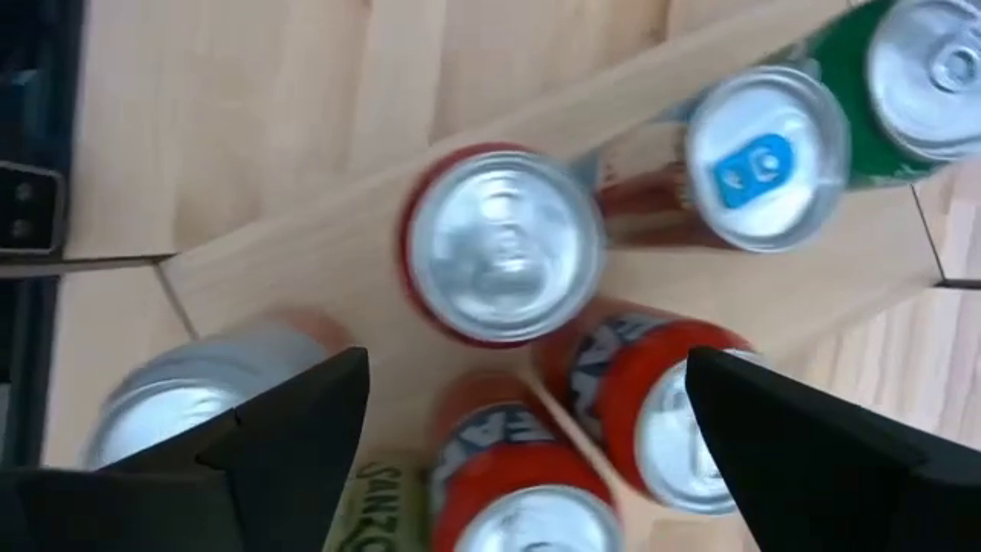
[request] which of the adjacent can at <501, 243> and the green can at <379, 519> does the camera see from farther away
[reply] My answer is the green can.
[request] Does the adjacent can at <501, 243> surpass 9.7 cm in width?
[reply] No
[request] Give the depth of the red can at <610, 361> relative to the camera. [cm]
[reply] The depth is 17.3 cm.
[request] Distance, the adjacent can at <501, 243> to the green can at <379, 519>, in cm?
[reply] About 13.6 cm, straight-line.
